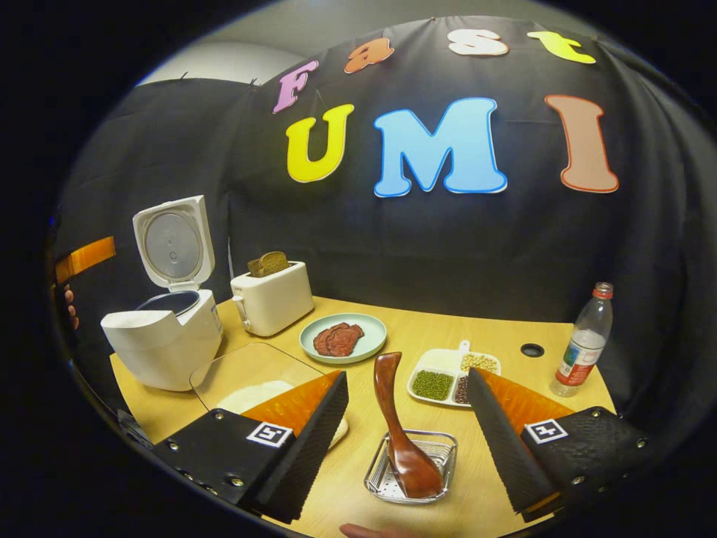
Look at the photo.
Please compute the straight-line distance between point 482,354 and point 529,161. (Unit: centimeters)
Close to 48 cm.
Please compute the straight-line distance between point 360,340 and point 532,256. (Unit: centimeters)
Close to 45 cm.
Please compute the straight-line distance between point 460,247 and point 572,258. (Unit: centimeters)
Close to 27 cm.
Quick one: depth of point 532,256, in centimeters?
42 cm.
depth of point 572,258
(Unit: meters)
Close to 0.37 m.
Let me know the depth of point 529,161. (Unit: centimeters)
Estimated at 37 cm.
